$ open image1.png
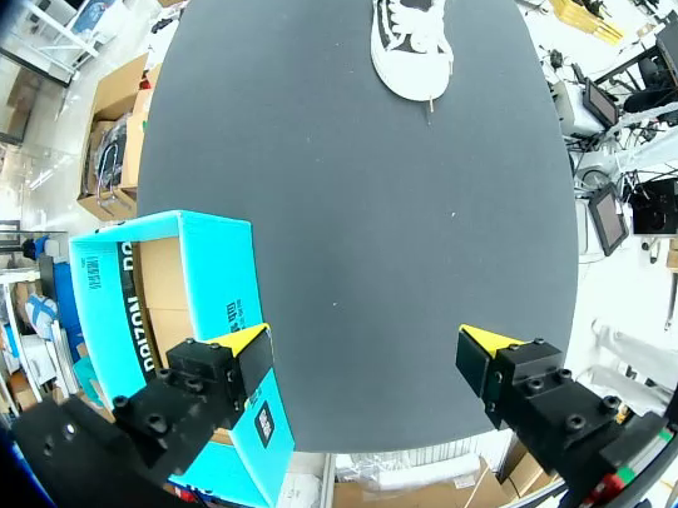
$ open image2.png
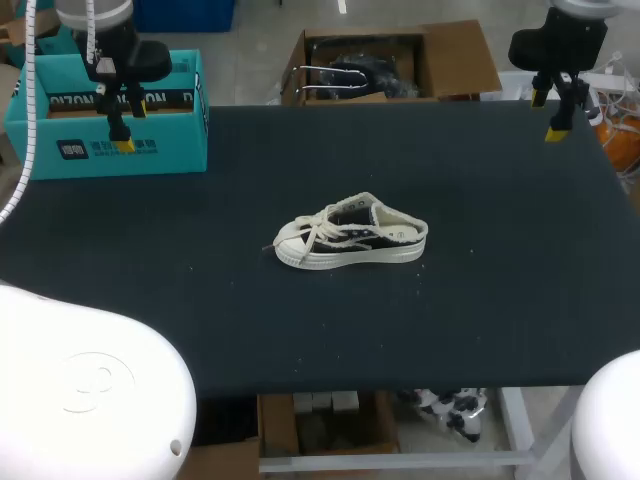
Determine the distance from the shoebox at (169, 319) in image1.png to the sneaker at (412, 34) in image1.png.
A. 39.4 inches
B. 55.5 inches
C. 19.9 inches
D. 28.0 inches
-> C.
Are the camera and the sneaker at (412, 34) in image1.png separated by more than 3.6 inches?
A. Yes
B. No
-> A.
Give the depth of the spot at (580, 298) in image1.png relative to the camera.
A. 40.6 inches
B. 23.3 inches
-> A.
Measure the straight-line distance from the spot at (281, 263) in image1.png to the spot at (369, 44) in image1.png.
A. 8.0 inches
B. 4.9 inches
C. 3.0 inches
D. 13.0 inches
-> D.
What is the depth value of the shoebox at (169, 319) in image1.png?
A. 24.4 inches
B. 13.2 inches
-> B.
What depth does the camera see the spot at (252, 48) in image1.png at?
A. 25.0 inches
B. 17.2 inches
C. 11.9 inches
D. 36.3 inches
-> C.
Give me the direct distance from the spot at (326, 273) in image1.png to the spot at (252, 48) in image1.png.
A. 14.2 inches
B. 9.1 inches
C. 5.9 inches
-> A.
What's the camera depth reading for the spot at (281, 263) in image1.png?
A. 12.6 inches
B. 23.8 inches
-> A.
